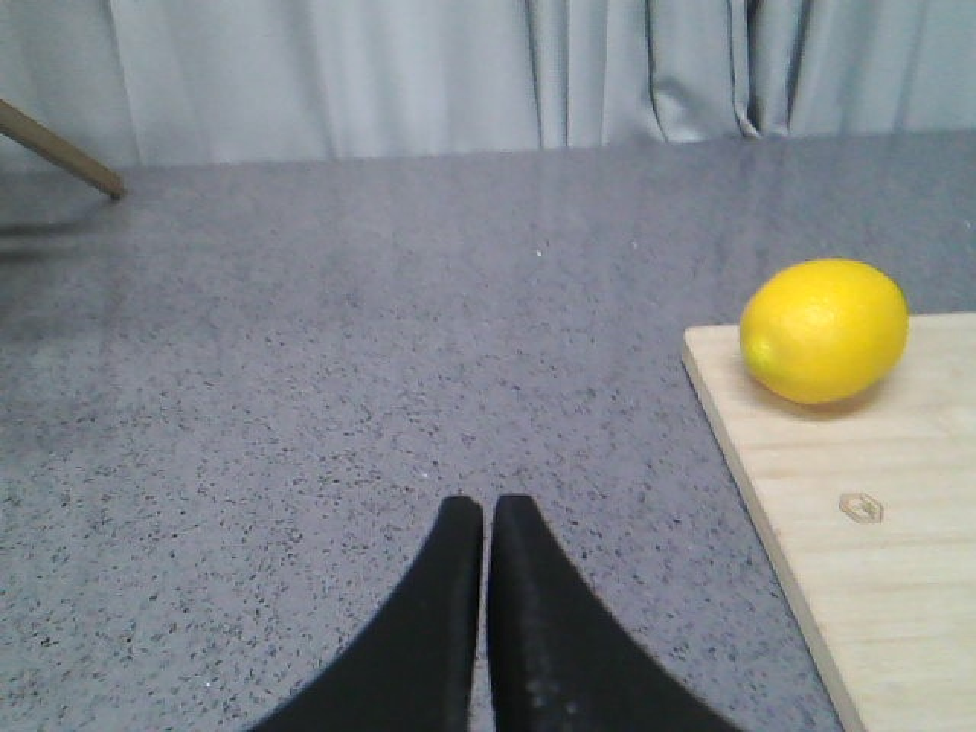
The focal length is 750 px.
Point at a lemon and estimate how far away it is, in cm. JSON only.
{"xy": [825, 327], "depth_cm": 33.9}
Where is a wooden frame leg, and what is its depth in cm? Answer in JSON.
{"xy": [19, 125], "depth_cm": 52.4}
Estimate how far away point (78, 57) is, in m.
0.658
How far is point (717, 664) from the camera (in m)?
0.282
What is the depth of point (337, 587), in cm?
31.7
